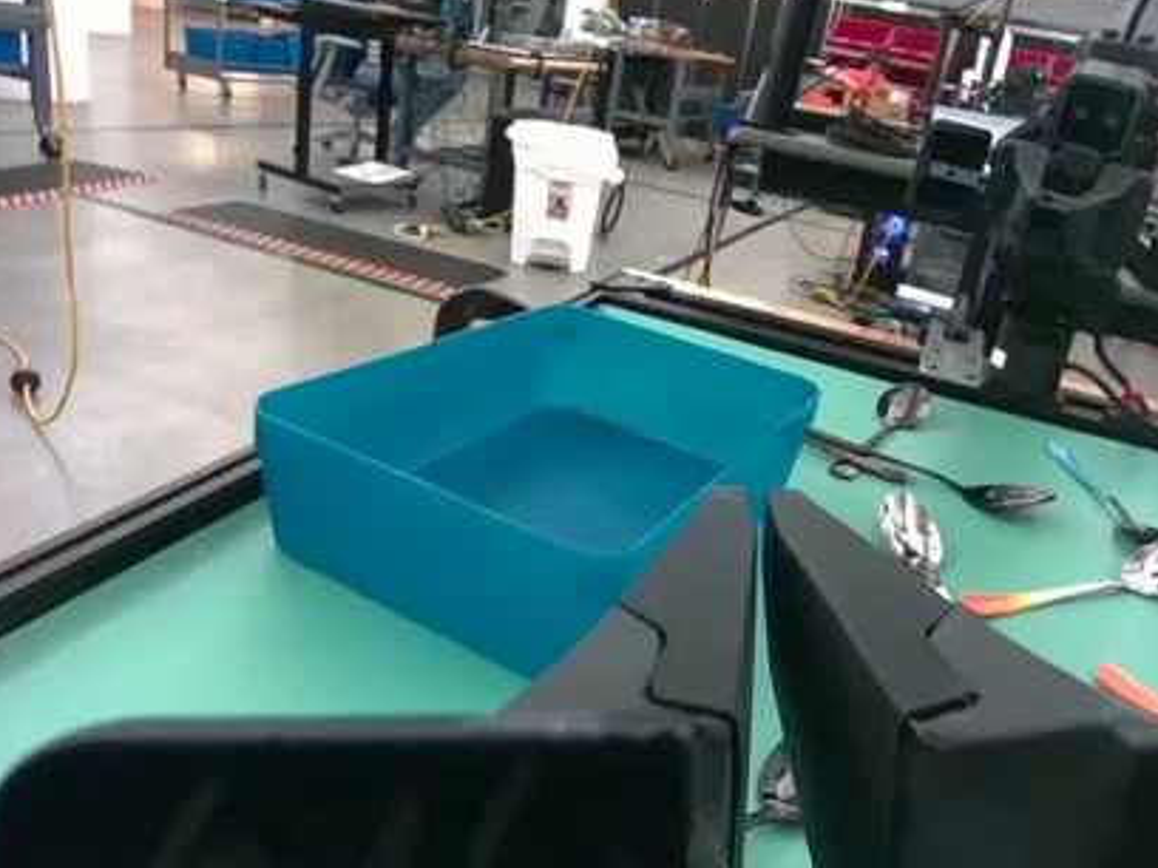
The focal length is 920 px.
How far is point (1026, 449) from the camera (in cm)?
66.5
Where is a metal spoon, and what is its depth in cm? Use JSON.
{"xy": [903, 404], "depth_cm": 68.0}
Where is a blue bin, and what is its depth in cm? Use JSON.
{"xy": [492, 466], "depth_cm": 50.6}
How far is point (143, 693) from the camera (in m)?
0.307
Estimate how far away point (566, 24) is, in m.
5.316
